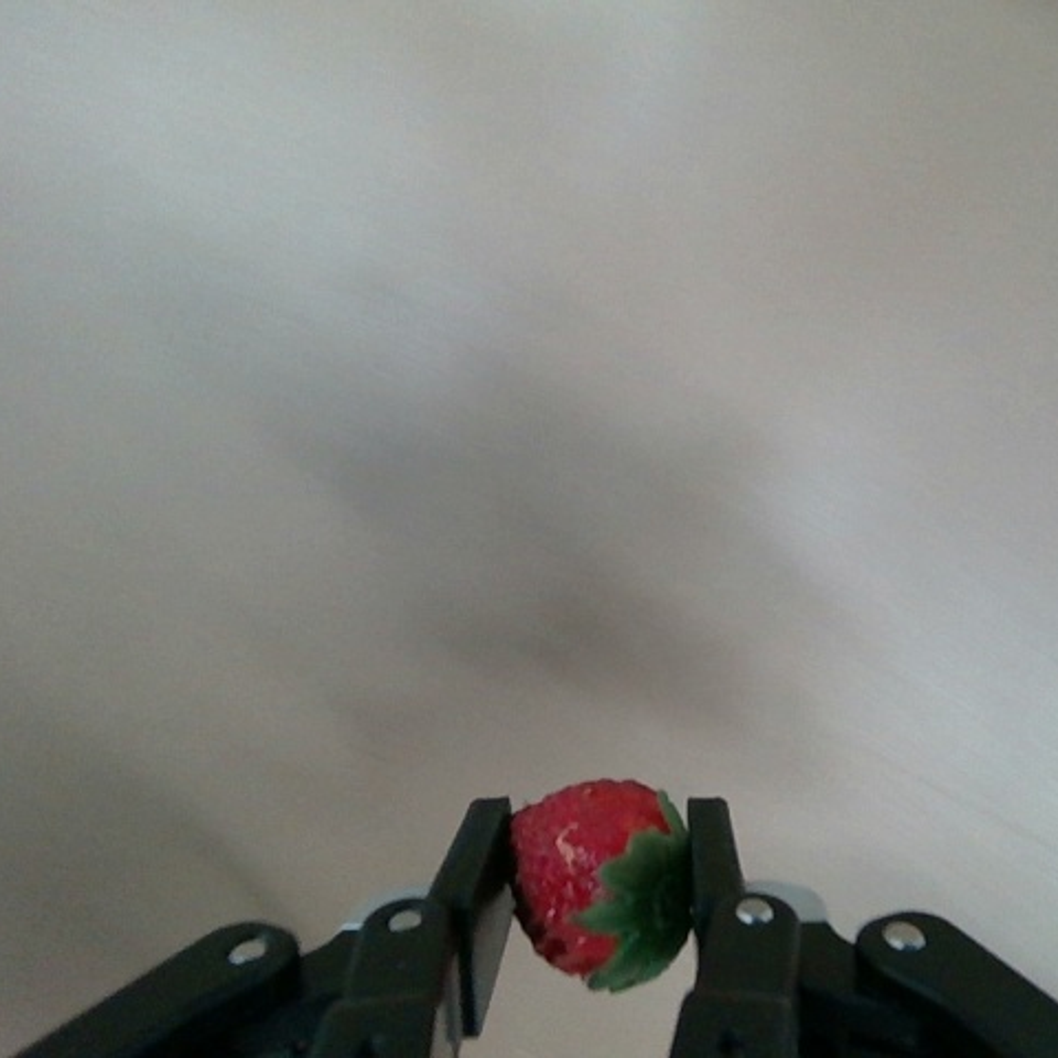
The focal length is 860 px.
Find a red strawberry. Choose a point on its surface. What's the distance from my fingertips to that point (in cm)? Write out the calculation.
Where the fingertips would meet: pixel (599, 843), depth ≈ 16.4 cm
Red strawberry: pixel (598, 847), depth ≈ 13.5 cm
Ahead = object depth − fingertip depth = 13.5 − 16.4 = -2.9 cm
Right of the fingertips ≈ 0.2 cm
Down from the fingertips ≈ -1.0 cm
Straight-line distance = √(ahead² + right² + down²) = √((-2.9)² + 0.2² + (-1.0)²) = 3.1 cm
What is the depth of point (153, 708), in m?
0.262
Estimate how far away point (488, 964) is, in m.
0.136
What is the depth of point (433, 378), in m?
0.256
